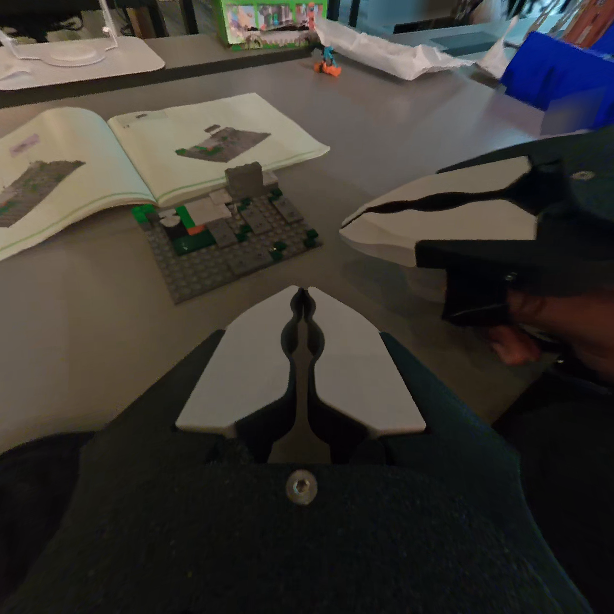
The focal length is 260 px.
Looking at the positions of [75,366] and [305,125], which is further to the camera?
[305,125]

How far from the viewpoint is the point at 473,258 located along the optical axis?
0.101m

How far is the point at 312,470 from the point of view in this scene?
2.03 inches

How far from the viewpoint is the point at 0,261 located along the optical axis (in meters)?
0.198

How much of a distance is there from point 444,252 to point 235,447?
0.341 ft

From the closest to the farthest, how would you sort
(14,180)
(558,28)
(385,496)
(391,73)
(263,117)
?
(385,496) < (14,180) < (263,117) < (391,73) < (558,28)

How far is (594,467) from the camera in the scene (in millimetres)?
138

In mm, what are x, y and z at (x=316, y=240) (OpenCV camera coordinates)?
(9, -58, 227)

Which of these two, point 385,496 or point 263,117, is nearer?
point 385,496

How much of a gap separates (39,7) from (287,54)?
1.406 m

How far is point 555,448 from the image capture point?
0.480 ft

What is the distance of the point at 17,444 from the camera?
138mm

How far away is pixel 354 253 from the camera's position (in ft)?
0.741

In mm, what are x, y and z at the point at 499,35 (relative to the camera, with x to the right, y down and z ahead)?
(590, -835, 802)

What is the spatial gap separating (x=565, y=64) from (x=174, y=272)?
655 mm

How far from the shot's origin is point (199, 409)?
0.067 metres

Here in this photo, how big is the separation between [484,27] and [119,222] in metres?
1.257

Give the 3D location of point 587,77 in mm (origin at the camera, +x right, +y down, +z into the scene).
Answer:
(424, -347, 395)

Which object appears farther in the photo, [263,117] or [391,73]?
[391,73]

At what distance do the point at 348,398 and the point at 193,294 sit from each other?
157mm

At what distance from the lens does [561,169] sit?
0.110 meters

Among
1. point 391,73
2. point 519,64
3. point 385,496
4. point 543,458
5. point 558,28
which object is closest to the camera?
point 385,496
